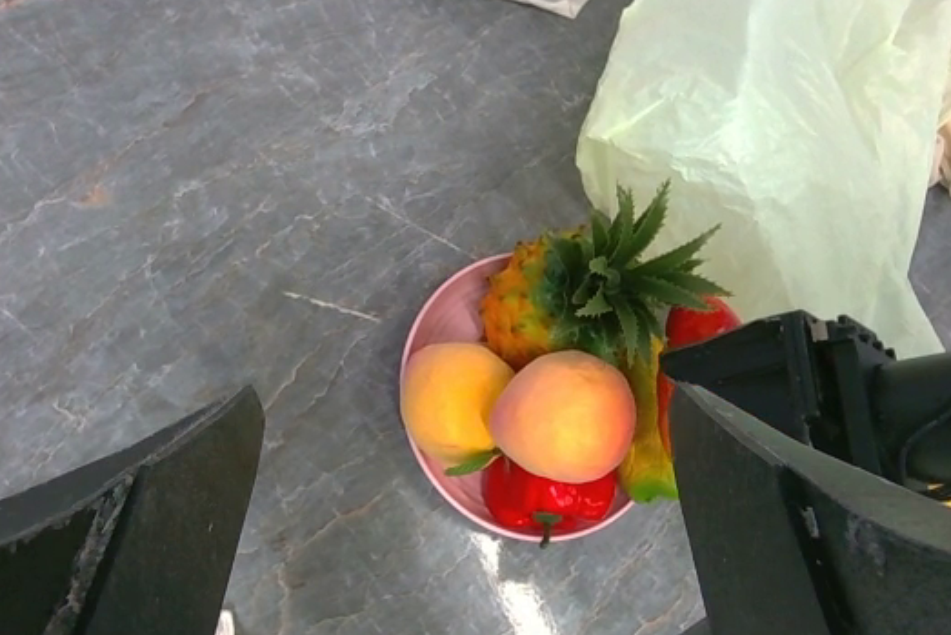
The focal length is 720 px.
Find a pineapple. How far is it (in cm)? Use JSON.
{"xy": [555, 310], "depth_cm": 41.6}
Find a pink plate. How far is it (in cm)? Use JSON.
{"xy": [450, 319], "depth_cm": 50.5}
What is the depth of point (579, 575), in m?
0.49
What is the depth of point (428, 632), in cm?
45.5
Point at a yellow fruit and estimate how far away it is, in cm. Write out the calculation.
Pixel: (453, 383)
Edges: (436, 459), (466, 343)
Span in pixels = √((466 − 436)² + (459 − 343)²) = 120 px
Physical span ≈ 7.2 cm
Distance from the camera = focal length × physical span ÷ span in pixels = 720 × 7.2 ÷ 120 = 43.2 cm
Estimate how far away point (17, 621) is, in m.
0.07
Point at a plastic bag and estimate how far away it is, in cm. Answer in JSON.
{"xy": [784, 79], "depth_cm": 44.5}
